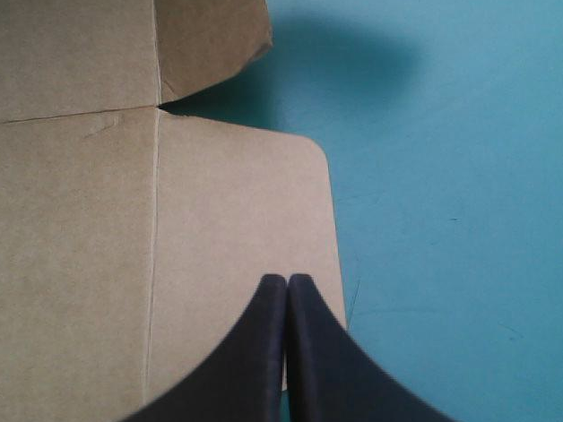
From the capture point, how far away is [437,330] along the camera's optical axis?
215 mm

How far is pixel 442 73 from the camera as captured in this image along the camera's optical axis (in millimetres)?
260

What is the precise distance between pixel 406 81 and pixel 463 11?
0.217 feet

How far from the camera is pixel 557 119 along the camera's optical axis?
24.7cm

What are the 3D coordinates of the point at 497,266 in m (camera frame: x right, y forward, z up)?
(0.107, 0.223, -0.027)

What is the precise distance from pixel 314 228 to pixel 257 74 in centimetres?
10.3

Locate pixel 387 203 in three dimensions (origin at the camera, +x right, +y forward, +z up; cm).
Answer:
(5.6, 23.5, 0.4)

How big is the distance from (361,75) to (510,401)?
0.184 meters

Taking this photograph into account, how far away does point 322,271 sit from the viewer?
0.718 feet

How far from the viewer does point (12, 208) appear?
0.220m

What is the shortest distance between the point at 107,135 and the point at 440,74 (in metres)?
0.192

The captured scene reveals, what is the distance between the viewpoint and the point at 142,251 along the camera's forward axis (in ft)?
0.698

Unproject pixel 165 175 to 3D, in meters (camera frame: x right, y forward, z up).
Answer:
(-0.060, 0.227, 0.018)

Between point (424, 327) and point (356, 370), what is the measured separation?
153mm

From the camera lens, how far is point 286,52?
0.876ft

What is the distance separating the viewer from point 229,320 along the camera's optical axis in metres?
0.206

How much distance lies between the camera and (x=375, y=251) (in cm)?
22.7

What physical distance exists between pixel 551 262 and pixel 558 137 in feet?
0.234
